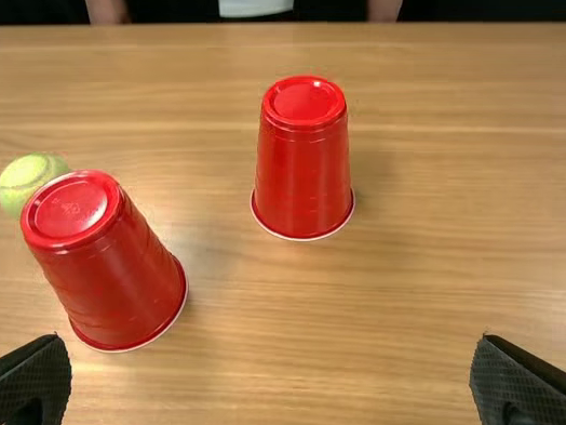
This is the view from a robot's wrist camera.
[INFO] farther of the point at (124, 103) and the point at (78, 269): The point at (124, 103)
[INFO] larger camera distance the point at (473, 144) or the point at (480, 276): The point at (473, 144)
[INFO] the point at (496, 171) z distance from camera: 0.414 m
[INFO] the point at (422, 228) camera range: 0.375 m
[INFO] sensor-to-point at (402, 271) distance: 0.349 m
